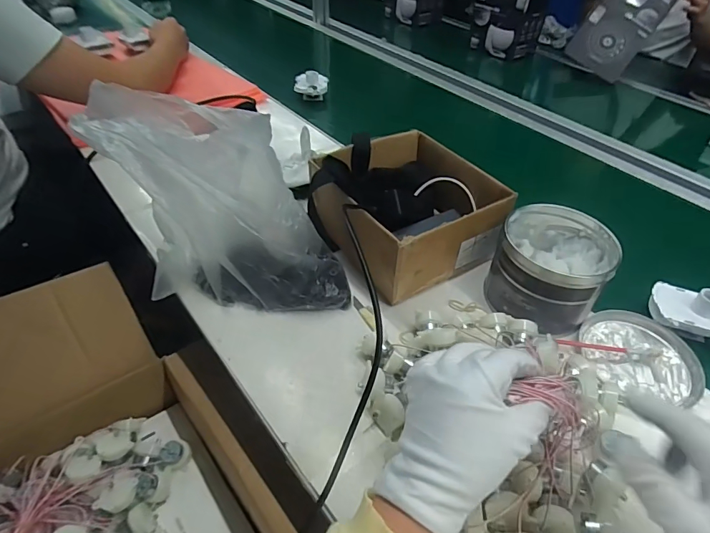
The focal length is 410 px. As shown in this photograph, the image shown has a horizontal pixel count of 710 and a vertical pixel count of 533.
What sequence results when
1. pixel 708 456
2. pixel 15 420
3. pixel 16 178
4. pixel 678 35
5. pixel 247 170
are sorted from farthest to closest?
pixel 678 35
pixel 16 178
pixel 15 420
pixel 247 170
pixel 708 456

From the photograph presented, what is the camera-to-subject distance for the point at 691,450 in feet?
0.77

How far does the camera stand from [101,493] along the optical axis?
461mm

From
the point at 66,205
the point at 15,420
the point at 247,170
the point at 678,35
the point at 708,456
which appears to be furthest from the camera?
the point at 678,35

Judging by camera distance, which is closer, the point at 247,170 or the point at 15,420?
the point at 247,170

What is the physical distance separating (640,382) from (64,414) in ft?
2.11

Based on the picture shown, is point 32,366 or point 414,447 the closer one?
point 414,447

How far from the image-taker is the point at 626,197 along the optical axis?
1.31 m

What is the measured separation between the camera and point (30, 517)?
42.5 cm

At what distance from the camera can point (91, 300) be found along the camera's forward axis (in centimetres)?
50.7

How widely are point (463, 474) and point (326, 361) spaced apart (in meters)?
0.22

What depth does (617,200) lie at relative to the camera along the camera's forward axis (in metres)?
1.35

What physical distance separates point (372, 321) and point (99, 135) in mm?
336

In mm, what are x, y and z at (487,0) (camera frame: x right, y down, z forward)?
(375, -747, 1138)

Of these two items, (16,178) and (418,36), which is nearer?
(16,178)

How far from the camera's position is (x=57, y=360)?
493mm

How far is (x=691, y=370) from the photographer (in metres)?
0.43

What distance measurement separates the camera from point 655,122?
118.6cm

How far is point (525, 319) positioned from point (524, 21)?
3.394 feet

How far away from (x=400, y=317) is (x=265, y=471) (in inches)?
8.66

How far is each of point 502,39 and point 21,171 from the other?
1.21 metres

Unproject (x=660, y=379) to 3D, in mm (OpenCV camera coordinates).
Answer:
(336, 124, 430)

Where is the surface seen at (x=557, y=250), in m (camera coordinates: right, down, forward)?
(0.262, -0.021, 0.514)
